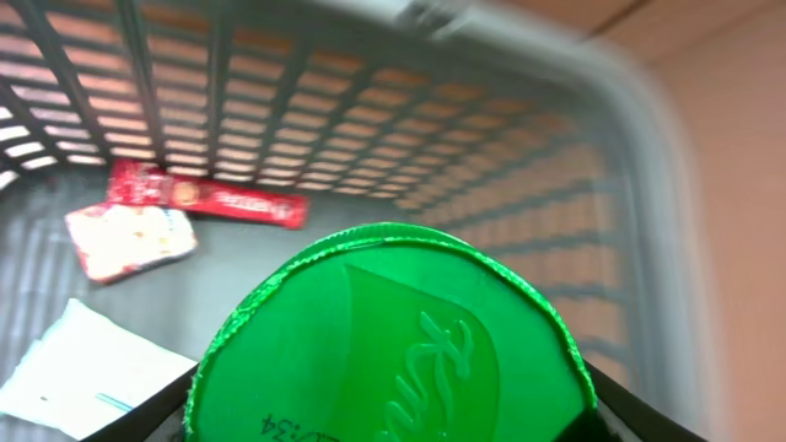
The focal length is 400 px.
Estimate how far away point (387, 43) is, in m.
0.19
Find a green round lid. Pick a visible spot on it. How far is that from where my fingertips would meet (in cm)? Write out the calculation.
Where the fingertips would meet: pixel (390, 362), depth ~ 9.5 cm
Green round lid: pixel (394, 343), depth ~ 6.7 cm
Ahead = object depth - fingertip depth = 6.7 - 9.5 = -2.8 cm
Right of the fingertips ~ 0.1 cm
Down from the fingertips ~ -1.3 cm
Distance = sqrt(ahead**2 + right**2 + down**2) = sqrt((-2.8)**2 + 0.1**2 + (-1.3)**2) = 3.1 cm
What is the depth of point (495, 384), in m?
0.07
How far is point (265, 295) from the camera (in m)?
0.07
